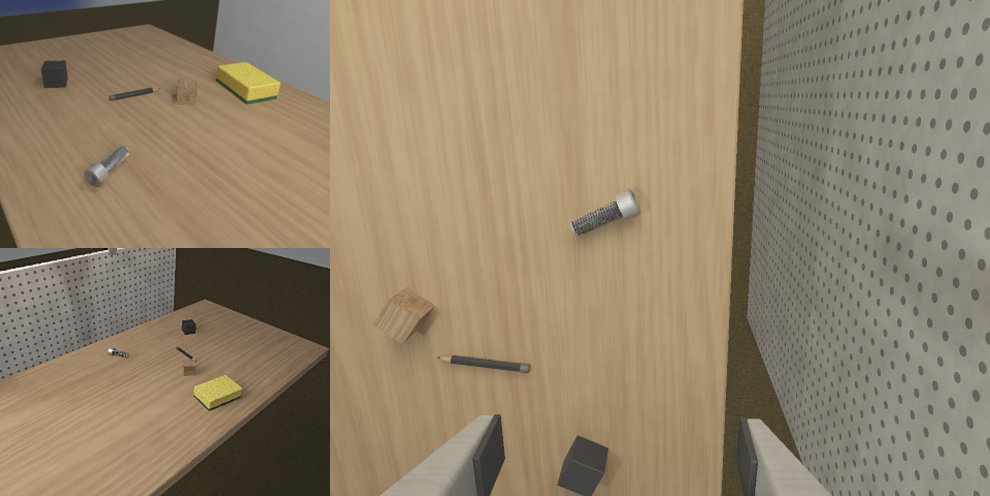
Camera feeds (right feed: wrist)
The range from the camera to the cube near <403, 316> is 43 cm.
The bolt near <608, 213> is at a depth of 42 cm.
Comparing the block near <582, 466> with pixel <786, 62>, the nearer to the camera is the block near <582, 466>.
